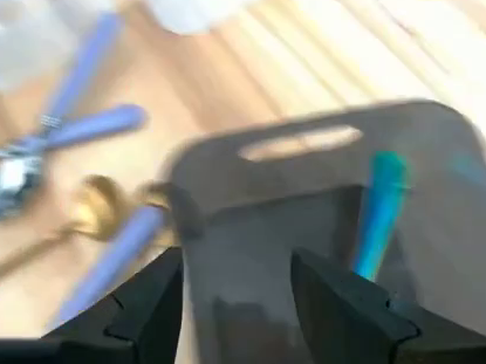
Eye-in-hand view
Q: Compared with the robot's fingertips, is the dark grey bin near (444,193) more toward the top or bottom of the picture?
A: Top
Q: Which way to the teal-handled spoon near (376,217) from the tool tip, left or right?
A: Right
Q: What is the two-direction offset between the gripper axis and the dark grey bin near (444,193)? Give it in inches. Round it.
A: Right: 6 inches, then down: 1 inch
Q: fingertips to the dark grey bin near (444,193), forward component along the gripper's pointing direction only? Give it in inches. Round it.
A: 5 inches
